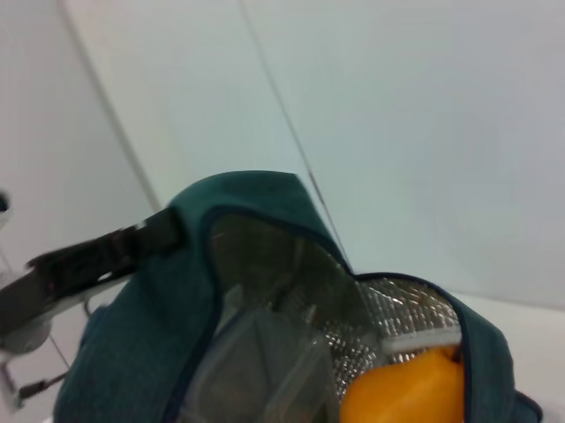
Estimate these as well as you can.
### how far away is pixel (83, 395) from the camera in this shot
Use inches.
9.4 in, roughly.

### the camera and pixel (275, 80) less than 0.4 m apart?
No.

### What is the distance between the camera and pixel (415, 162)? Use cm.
Looks like 48.9 cm.

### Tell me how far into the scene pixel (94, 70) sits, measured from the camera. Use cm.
It's roughly 110.7 cm from the lens.

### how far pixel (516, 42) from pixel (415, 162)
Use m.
Close to 0.156 m.

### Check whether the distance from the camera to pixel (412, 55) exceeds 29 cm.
Yes.

